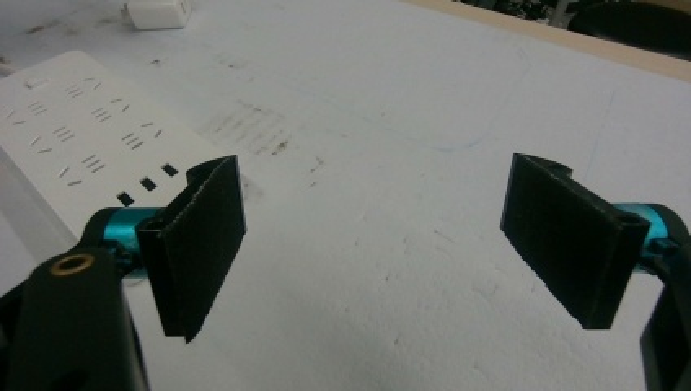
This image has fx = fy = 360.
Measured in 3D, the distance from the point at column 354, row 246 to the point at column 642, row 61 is 336 mm.
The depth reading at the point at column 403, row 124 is 271 mm.
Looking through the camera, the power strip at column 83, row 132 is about 227 mm away.
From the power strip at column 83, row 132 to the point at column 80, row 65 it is 90 mm.
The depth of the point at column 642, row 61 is 327 mm.
